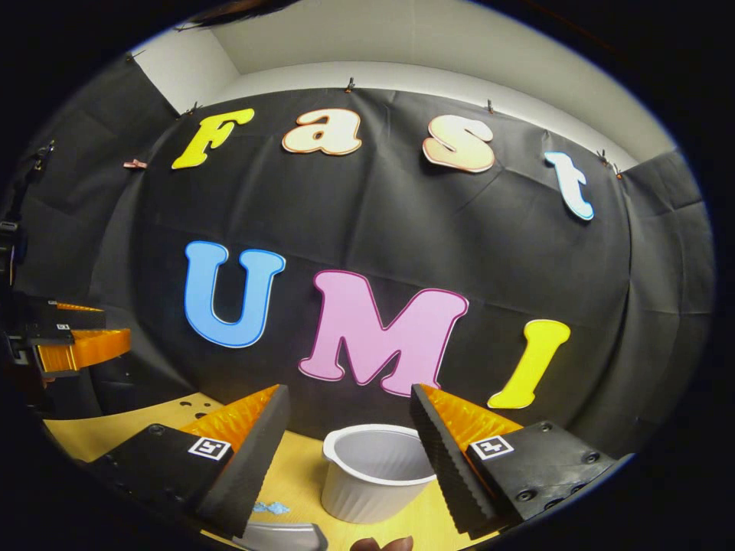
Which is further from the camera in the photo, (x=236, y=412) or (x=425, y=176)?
(x=425, y=176)

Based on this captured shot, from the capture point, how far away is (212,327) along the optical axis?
0.566 m

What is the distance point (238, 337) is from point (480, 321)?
0.604 m

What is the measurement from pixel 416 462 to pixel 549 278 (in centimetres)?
56.0

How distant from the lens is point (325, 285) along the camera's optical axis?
542 millimetres

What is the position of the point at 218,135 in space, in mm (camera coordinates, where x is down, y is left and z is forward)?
(-567, 503, 599)

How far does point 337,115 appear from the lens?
0.582 metres

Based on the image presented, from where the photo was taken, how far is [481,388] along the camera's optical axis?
1.644 ft

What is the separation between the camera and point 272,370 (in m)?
0.563

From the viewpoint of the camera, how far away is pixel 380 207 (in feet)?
1.759

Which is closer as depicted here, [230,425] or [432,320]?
[230,425]

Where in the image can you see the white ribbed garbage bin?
(376, 475)

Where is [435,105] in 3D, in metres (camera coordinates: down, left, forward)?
(-0.591, -0.222, 0.555)

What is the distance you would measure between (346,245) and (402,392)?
1.357 feet

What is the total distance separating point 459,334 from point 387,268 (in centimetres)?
23.7

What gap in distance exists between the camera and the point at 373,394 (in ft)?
1.752

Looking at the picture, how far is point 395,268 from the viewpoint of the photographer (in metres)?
0.528

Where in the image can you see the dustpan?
[285, 537]

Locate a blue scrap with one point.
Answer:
(272, 508)
